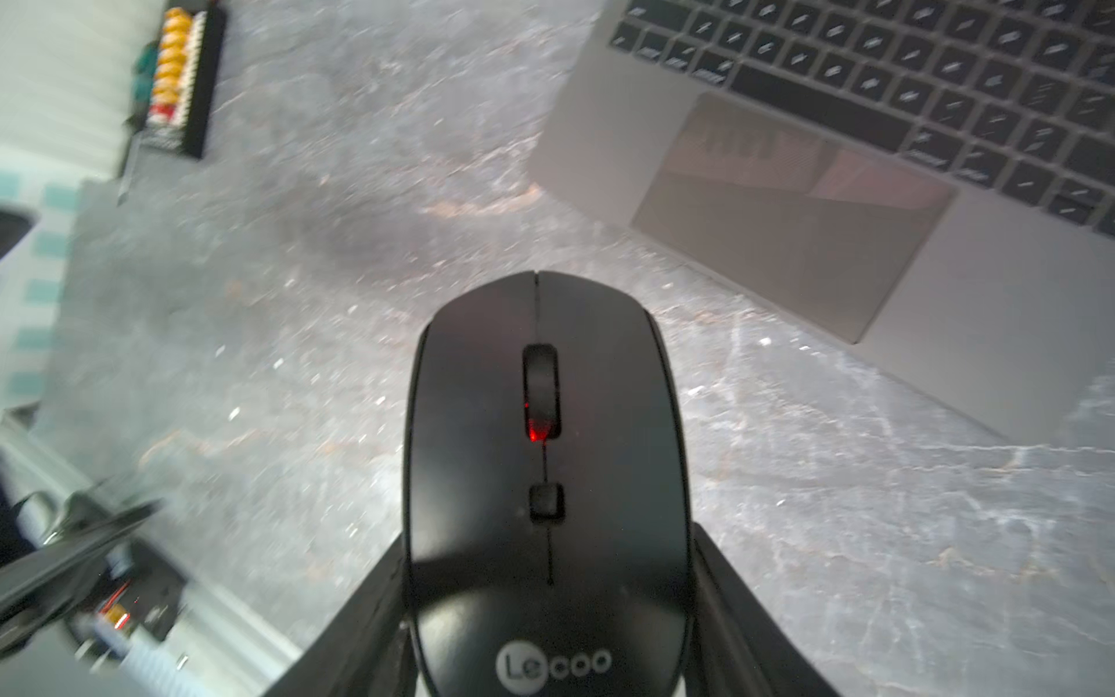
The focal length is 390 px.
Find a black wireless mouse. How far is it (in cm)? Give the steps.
Position in the image: (547, 586)
Endpoints: (403, 484), (686, 484)
Span in the image = 686 - 403 = 283 px
Real span: about 5.7 cm
Distance from the camera = focal length * real span / span in the image = 390 * 5.7 / 283 = 7.9 cm
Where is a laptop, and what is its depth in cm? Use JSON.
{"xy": [865, 155], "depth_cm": 21.7}
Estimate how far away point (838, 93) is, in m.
0.22
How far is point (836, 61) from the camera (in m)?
0.22
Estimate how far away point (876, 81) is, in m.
0.21
